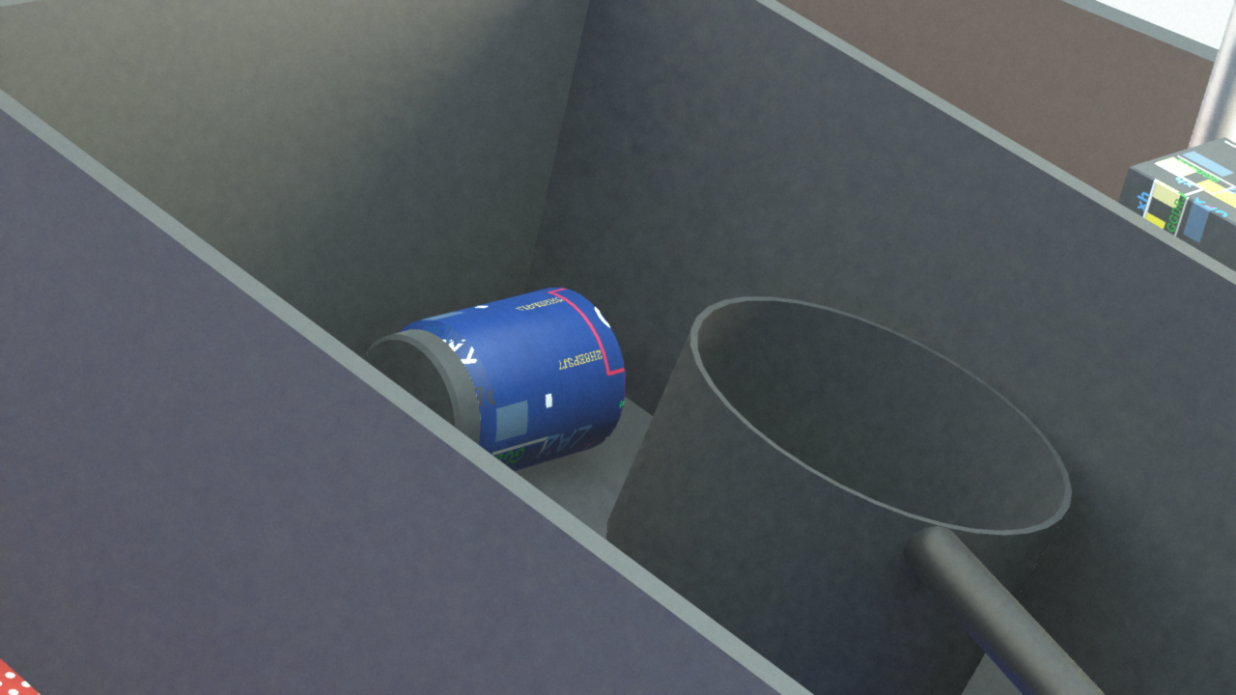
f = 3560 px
- depth to the spot at pixel (x=1053, y=251): 4.9 feet.
- camera-to-jar at (x=515, y=374) distance: 5.1 feet.
- the spot at pixel (x=835, y=340) range from camera: 5.0 feet.
